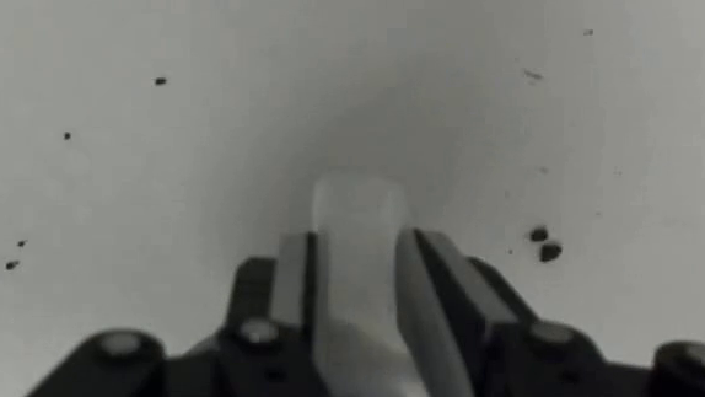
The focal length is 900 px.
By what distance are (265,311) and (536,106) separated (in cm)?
16.5

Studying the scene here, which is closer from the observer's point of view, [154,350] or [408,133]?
[154,350]

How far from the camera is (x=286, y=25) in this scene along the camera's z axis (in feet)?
0.886

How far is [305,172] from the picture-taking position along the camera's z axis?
0.281m

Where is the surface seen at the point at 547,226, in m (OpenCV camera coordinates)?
(0.058, 0.009, 0.294)

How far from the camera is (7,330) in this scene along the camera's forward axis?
28.3 cm

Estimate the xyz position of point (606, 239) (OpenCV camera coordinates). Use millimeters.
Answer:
(76, 12, 297)

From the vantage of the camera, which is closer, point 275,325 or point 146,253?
point 275,325

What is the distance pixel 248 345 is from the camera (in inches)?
4.97

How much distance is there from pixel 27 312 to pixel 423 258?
16.1cm

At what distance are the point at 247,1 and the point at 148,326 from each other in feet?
0.354

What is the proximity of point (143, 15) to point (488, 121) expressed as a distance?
0.357 ft

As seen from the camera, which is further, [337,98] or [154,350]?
[337,98]

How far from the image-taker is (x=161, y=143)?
0.898ft

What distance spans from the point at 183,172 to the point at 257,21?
0.052 meters

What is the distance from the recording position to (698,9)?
0.933 ft

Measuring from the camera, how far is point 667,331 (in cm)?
30.6

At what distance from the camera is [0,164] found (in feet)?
0.884

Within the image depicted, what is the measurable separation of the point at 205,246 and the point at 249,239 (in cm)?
1.4

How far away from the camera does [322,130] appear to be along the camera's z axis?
0.279 meters

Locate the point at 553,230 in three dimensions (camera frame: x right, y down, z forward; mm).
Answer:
(60, 10, 294)
